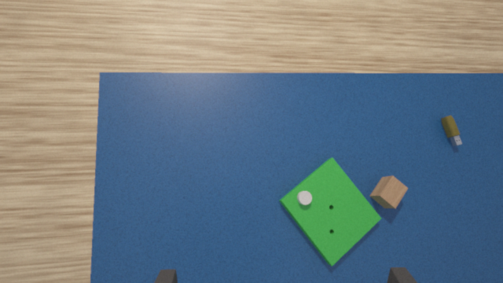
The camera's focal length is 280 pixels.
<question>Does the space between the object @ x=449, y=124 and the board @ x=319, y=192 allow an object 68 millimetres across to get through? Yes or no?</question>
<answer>Yes.</answer>
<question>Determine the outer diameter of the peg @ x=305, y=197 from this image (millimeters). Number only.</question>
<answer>15</answer>
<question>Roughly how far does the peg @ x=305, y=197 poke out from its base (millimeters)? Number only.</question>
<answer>7</answer>
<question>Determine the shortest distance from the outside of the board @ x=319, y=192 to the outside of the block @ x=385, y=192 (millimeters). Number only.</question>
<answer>11</answer>
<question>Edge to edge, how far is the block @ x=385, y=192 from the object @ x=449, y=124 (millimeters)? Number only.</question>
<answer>99</answer>
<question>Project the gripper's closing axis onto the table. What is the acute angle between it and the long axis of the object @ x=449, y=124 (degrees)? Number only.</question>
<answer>75</answer>
